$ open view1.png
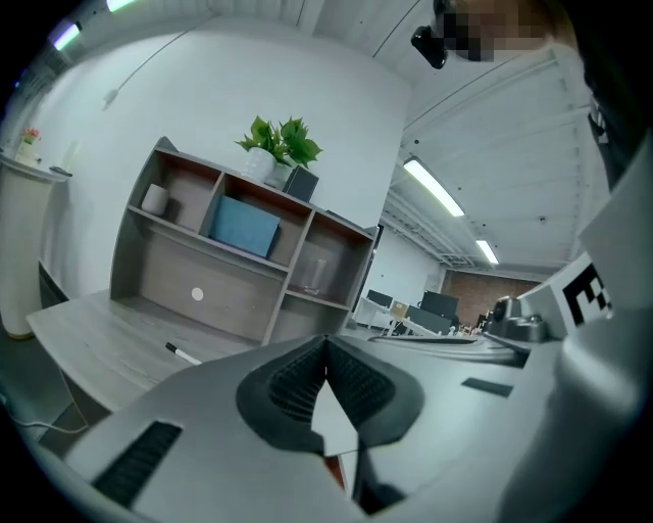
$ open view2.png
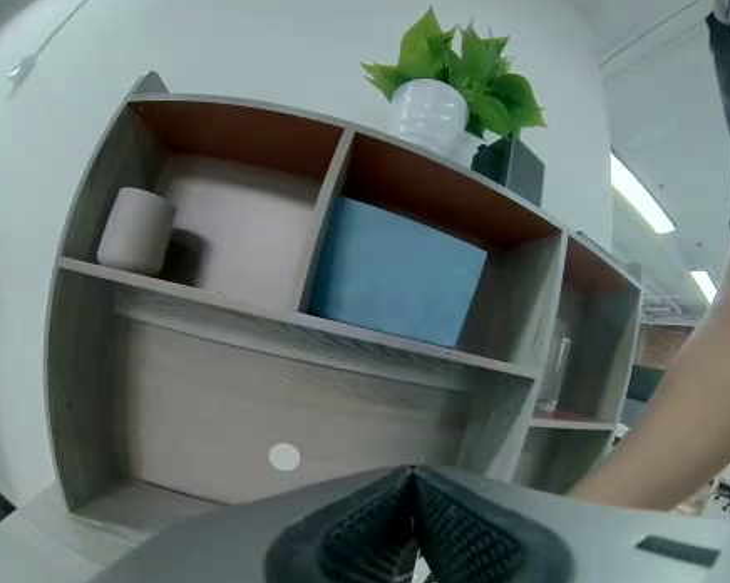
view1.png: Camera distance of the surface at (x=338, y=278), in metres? 0.667 meters
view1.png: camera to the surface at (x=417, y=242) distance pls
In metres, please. 3.780 meters
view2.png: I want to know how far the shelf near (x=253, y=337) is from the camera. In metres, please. 0.342 meters
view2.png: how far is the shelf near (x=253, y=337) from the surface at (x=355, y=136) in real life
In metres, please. 0.281 meters
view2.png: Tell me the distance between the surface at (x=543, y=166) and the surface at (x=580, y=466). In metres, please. 0.565 meters
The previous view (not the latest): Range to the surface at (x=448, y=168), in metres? 1.532 meters
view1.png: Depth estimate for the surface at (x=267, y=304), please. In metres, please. 0.578 meters
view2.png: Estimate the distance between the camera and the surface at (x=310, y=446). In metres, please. 0.349 meters
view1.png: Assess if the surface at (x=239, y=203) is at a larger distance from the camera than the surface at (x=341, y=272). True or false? False
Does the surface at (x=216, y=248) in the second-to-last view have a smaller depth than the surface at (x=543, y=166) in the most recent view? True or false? False
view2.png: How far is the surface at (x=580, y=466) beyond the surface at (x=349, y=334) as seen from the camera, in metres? 0.062 meters
